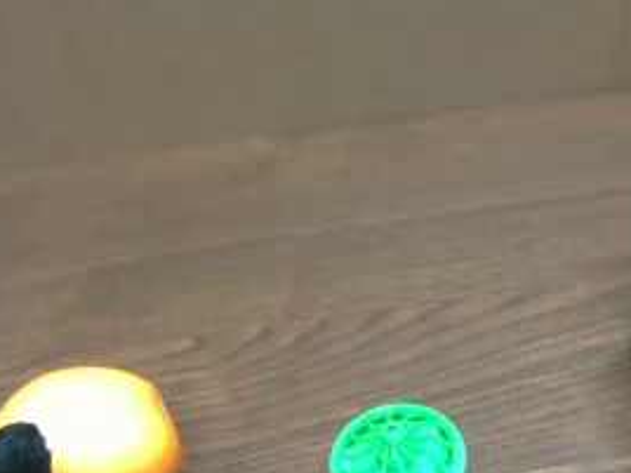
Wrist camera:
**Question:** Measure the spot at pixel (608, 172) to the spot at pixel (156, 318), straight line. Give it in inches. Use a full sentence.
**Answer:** Measured point to point, the spot at pixel (608, 172) and the spot at pixel (156, 318) are 11.6 inches apart.

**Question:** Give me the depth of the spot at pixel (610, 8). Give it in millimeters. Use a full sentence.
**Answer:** Looking through the camera, the spot at pixel (610, 8) is about 555 millimeters away.

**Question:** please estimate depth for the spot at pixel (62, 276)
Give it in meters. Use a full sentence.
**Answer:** The spot at pixel (62, 276) appears at a camera distance of 0.480 meters.

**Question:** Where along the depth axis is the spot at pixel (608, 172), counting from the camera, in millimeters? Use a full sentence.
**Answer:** From the lens, the spot at pixel (608, 172) is about 482 millimeters away.

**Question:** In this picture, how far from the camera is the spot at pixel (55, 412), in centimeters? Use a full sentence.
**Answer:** In this image, the depth of the spot at pixel (55, 412) is roughly 28.7 centimeters.

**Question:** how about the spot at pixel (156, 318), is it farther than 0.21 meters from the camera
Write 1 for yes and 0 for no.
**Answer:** 1

